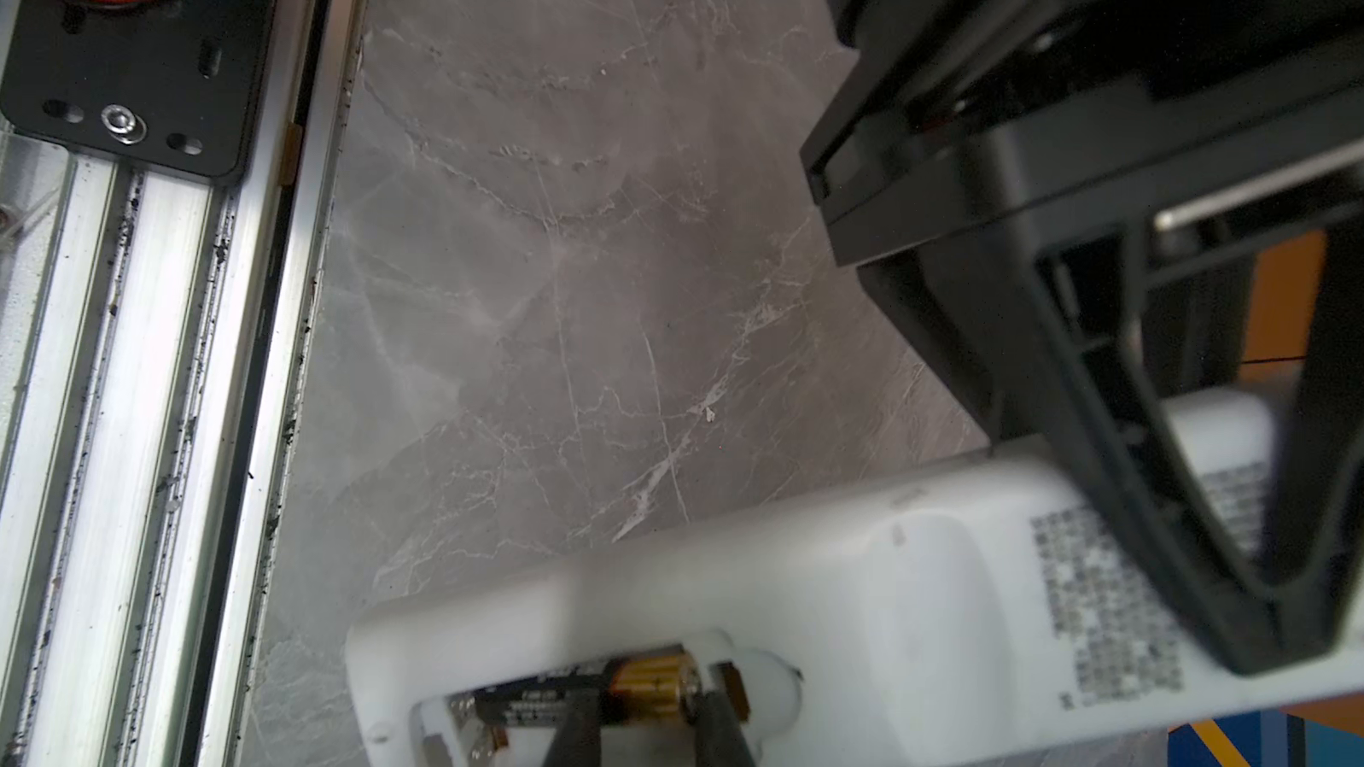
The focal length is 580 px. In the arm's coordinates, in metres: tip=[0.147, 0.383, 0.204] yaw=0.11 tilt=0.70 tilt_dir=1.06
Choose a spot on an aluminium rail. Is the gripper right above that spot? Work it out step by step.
Aluminium rail: pixel (153, 430)
Spot straight below the gripper: (647, 717)
Error right in the image ≈ -0.117 m
Error up in the image ≈ 0.048 m
Image right, in the arm's axes = (cos(yaw), sin(yaw)) = (cos(0.11), sin(0.11)) = (0.994, 0.110)
Image up, in the arm's axes = (-sin(yaw), cos(yaw)) = (-0.110, 0.994)
Move = error right × image right + error up × image up = -0.117 × (0.994, 0.110) + 0.048 × (-0.110, 0.994) = (-0.122, 0.035) m
New position = tip + move = (0.147, 0.383) + (-0.122, 0.035) = (0.025, 0.418) m
Distance to move = √((-0.122)² + 0.035²) = 0.127 m
Lined up (within 0.02 m)? 0.127 ≥ 0.02, so no
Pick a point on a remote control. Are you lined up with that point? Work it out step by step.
Remote control: pixel (923, 607)
Spot straight below the gripper: (647, 717)
Error right in the image ≈ 0.039 m
Error up in the image ≈ 0.017 m
Image right, in the arm's axes = (cos(yaw), sin(yaw)) = (cos(0.11), sin(0.11)) = (0.994, 0.110)
Image up, in the arm's axes = (-sin(yaw), cos(yaw)) = (-0.110, 0.994)
Move = error right × image right + error up × image up = 0.039 × (0.994, 0.110) + 0.017 × (-0.110, 0.994) = (0.037, 0.021) m
New position = tip + move = (0.147, 0.383) + (0.037, 0.021) = (0.184, 0.404) m
Distance to move = √(0.037² + 0.021²) = 0.043 m
Lined up (within 0.02 m)? 0.043 ≥ 0.02, so no
